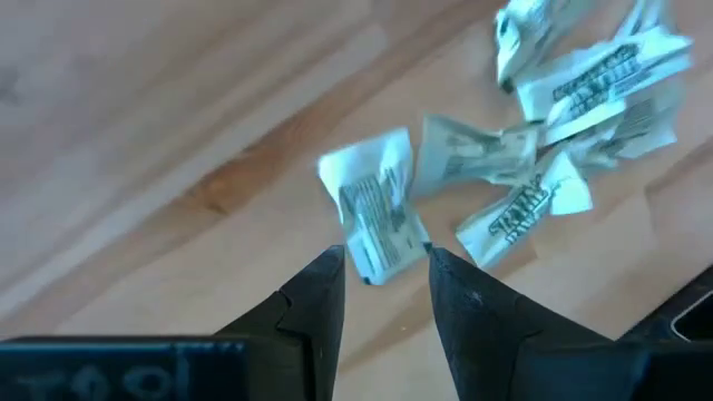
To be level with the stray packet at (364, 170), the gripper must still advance 1.2 inches.
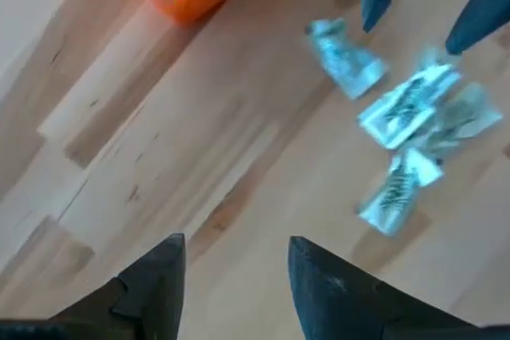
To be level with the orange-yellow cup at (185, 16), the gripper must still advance 5.8 inches.
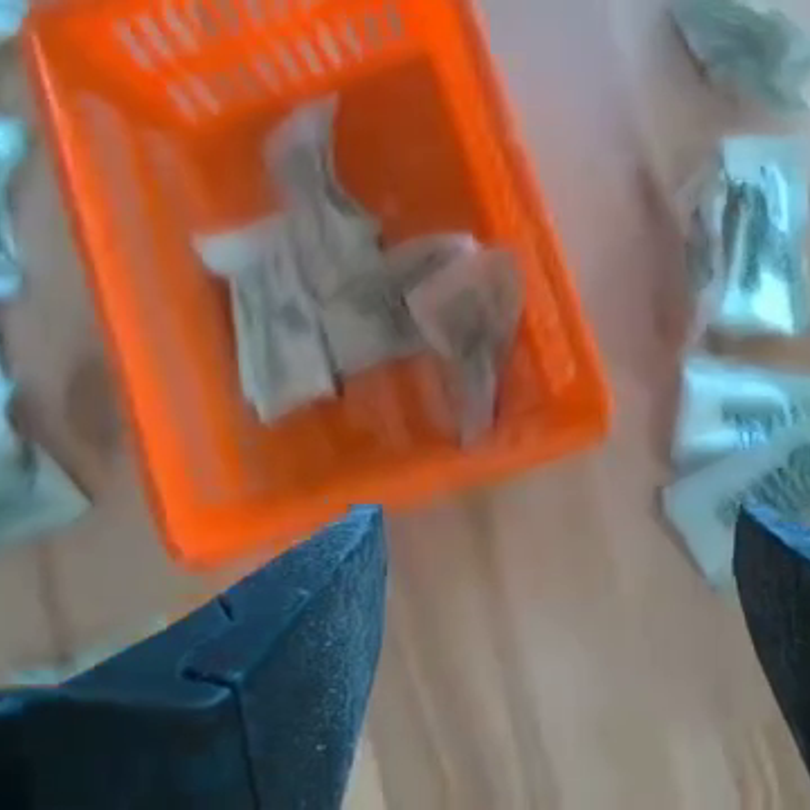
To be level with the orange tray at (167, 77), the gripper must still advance 5.5 inches.
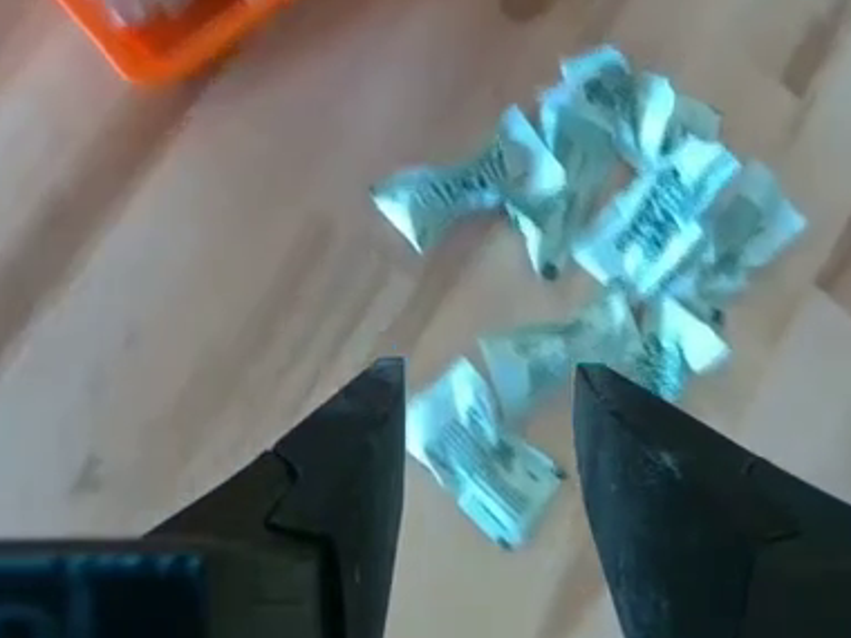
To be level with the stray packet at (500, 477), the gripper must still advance 4.1 inches.
